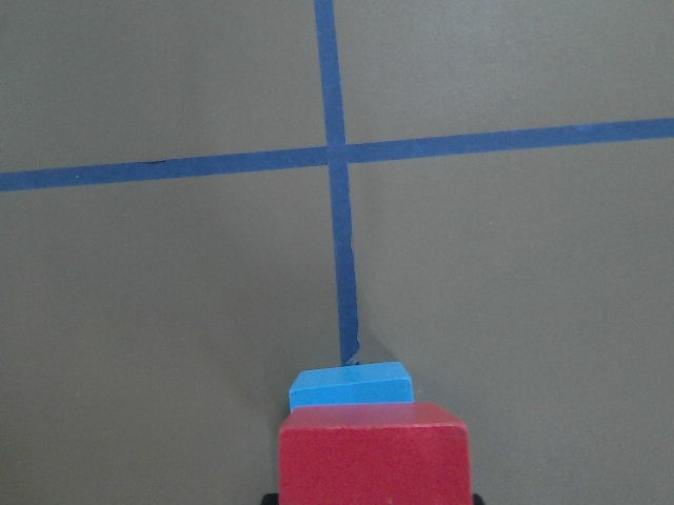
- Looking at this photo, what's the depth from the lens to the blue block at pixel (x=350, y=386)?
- 19.7 cm or so.
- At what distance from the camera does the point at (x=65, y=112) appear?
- That's 25.8 cm.
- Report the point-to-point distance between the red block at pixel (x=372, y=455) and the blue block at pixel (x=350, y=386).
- Best guess: 5.3 cm.
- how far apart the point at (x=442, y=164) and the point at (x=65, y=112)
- Around 20.0 cm.
